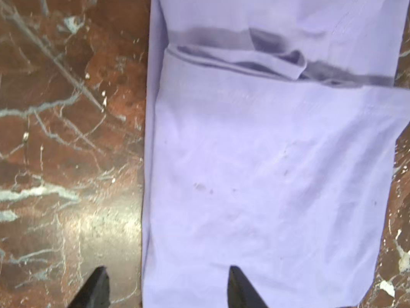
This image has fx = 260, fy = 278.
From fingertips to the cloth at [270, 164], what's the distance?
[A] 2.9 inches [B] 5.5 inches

B

